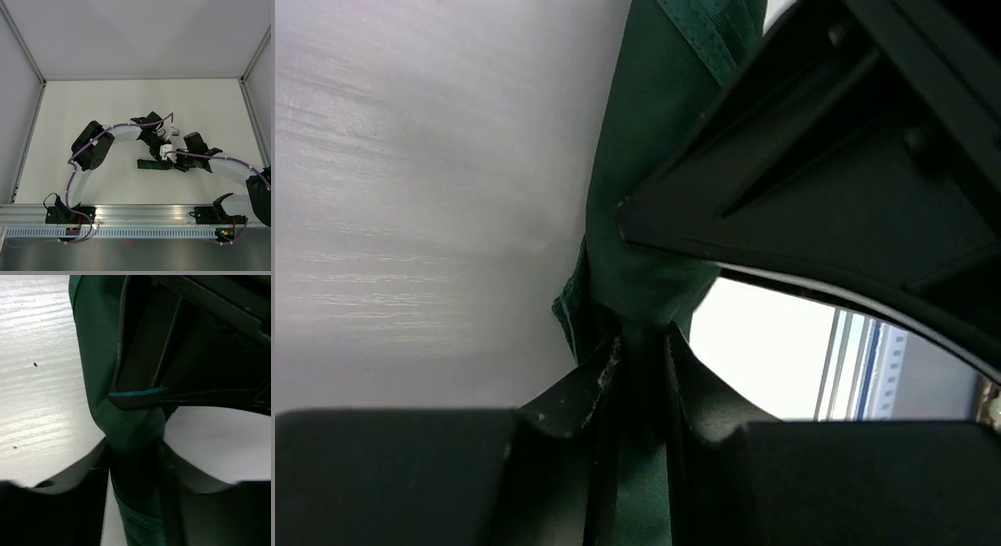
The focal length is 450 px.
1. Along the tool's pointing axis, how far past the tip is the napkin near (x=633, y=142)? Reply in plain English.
3 centimeters ahead.
